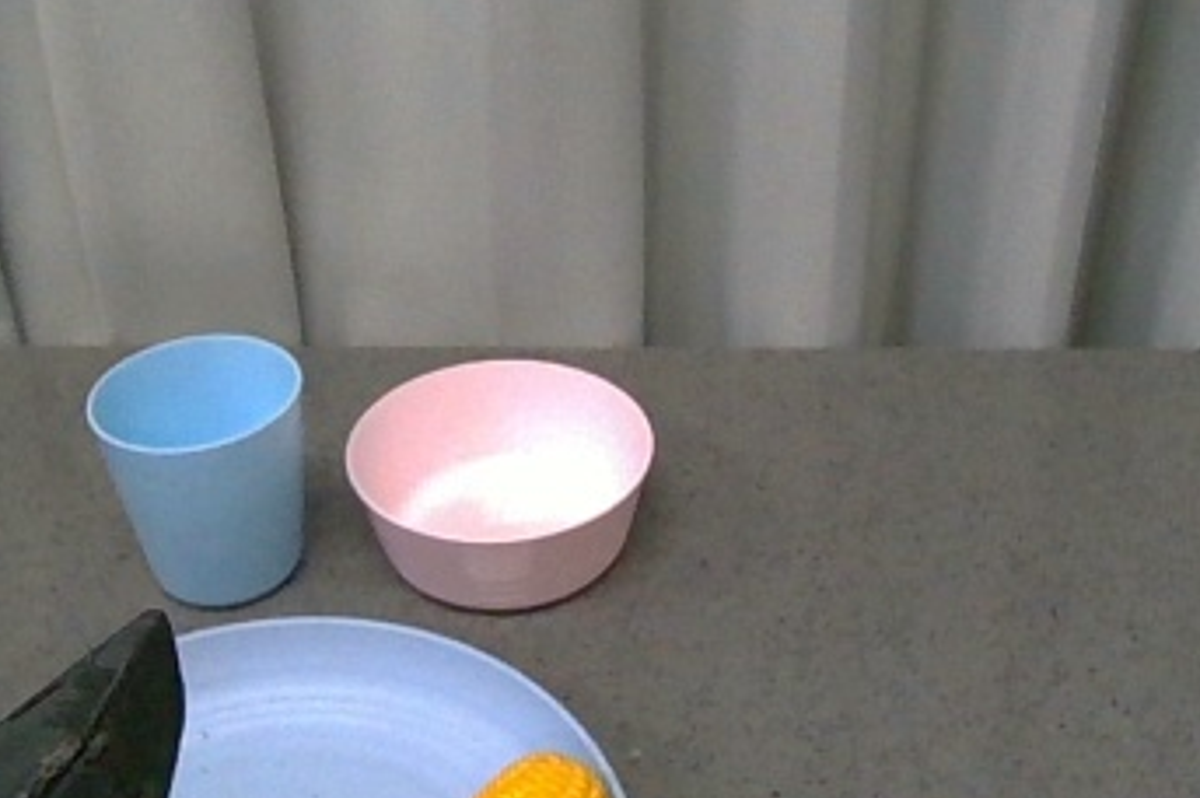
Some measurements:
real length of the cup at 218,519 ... 4 inches
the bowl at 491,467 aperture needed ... 4 inches
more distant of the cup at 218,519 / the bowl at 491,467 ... the bowl
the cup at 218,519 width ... 3 inches
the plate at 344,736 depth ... 19 inches
